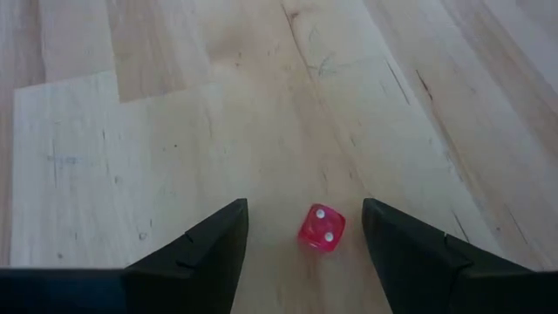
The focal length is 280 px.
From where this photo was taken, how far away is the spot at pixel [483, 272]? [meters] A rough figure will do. 0.06 m
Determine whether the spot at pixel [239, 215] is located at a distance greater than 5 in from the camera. No
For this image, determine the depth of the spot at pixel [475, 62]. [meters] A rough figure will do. 0.14 m
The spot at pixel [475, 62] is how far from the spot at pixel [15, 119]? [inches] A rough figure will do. 9 in
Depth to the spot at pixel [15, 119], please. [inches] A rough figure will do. 5 in
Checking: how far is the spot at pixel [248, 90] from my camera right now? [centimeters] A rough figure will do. 13 cm
